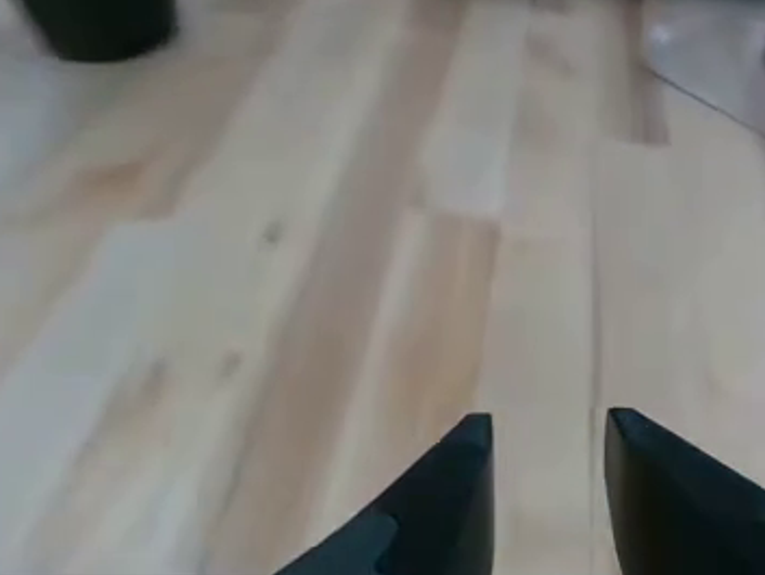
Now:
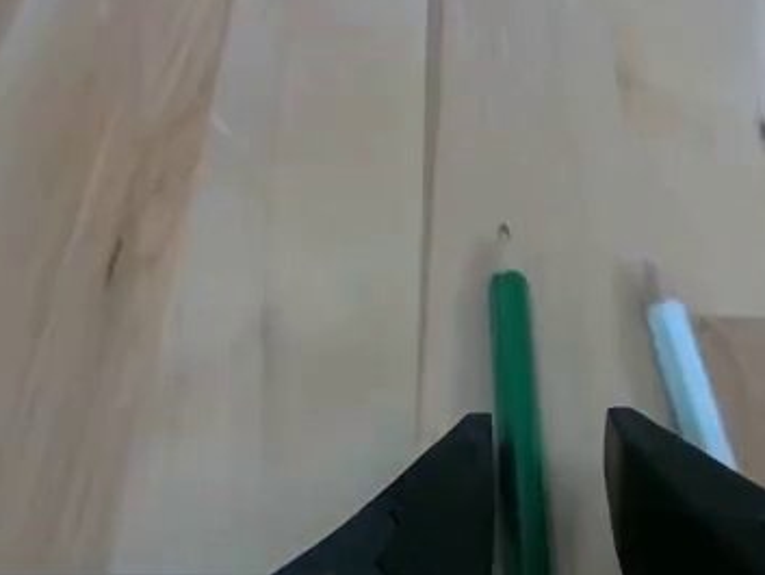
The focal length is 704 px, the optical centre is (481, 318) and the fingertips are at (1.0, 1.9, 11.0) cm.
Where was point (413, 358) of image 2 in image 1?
[587, 543]
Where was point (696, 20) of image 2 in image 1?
[752, 343]
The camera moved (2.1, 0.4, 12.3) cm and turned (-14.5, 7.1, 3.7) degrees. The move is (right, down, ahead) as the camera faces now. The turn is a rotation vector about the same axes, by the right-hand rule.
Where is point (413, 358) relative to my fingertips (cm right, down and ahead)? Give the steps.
Same point in image 1: (587, 543)
Lens distortion: small
Without the rotation = (587, 543) rotated by (14.5, -7.1, -3.7) degrees = (504, 352)
Shift in x = 504 - 413 = 91 px
Pixels from centre = 504 - 481 = 23 px
Depth = (focal length * move right - pixels from centre * move ahead) / shift = (704 * 2.1 - 23 * 12.3) / 91 = (1478.4 - 282.9) / 91 = 1195.5 / 91 = 13.1 cm
Right of the camera = (x - centre x) * depth / focal length = (413 - 481) * 13.1 / 704 = -1.3 cm
Down from the camera = (y - centre y) * depth / focal length = (358 - 318) * 13.1 / 704 = 0.7 cm
Offset = (right, down, depth) - fingertips = (-1.3, 0.7, 13.1) - (1.0, 1.9, 11.0) = (-2.3, -1.2, 2.1) cm
If I closed now, would that point be between the fingertips? no
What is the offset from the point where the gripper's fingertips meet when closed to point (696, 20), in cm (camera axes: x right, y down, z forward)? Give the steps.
Same point in image 1: (752, 343)
Lens distortion: small
Without the rotation = (752, 343) rotated by (14.5, -7.1, -3.7) degrees = (656, 150)
Shift in y = 150 - 20 = 130 px
Pixels from centre = 150 - 318 = -168 px
Depth = (focal length * move down - pixels from centre * move ahead) / shift = (704 * 0.4 - (-168) * 12.3) / 130 = (281.6 - (-2066.4)) / 130 = 2348 / 130 = 18.1 cm
Right of the camera = (x - centre x) * depth / focal length = (696 - 481) * 18.1 / 704 = 5.5 cm
Down from the camera = (y - centre y) * depth / focal length = (20 - 318) * 18.1 / 704 = -7.7 cm
Offset = (right, down, depth) - fingertips = (5.5, -7.7, 18.1) - (1.0, 1.9, 11.0) = (4.5, -9.6, 7.1) cm
If I closed now, would that point be between the fingertips? no
